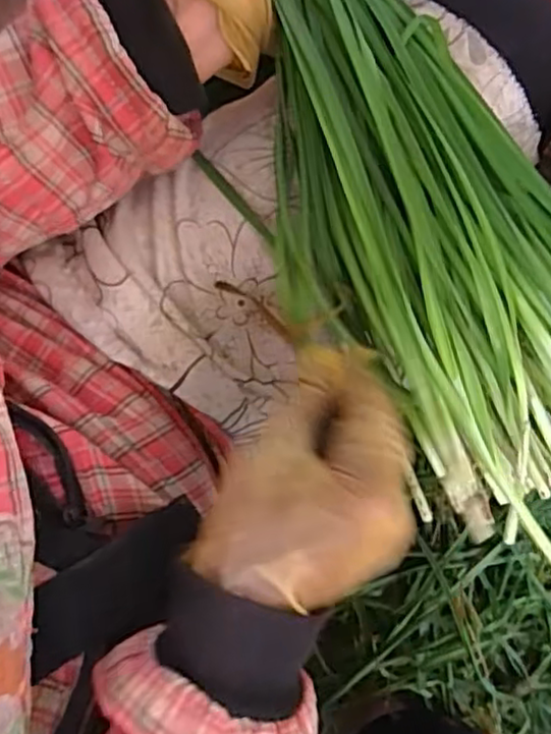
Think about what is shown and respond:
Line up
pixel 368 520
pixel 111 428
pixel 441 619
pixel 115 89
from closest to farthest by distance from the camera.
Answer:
pixel 368 520
pixel 115 89
pixel 111 428
pixel 441 619

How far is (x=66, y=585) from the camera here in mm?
302

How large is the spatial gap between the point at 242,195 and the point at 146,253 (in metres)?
0.06

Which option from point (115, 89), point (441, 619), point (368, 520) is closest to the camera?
point (368, 520)

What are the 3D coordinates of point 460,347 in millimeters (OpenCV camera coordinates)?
(83, -9, 300)

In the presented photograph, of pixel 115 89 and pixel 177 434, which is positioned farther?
pixel 177 434

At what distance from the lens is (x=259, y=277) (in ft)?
1.20

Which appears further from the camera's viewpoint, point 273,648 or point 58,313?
point 58,313

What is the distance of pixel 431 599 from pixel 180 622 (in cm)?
35.3

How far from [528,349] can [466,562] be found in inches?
12.33

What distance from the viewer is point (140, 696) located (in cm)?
24.7

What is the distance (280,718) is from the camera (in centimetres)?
26.6

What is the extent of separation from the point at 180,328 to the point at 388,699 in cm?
35.4

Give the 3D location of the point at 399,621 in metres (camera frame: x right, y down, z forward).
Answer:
(0.098, 0.195, 0.546)

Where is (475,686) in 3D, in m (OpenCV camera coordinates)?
(0.159, 0.249, 0.554)

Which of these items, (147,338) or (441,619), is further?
(441,619)

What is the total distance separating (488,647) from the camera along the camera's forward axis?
0.56m

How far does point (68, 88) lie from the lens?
28.8 centimetres

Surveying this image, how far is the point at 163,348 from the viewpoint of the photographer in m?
0.36

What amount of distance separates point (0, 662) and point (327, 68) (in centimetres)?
26.3

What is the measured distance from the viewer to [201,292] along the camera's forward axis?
368 millimetres

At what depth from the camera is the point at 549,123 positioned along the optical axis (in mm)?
360

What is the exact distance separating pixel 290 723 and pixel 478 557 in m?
0.34
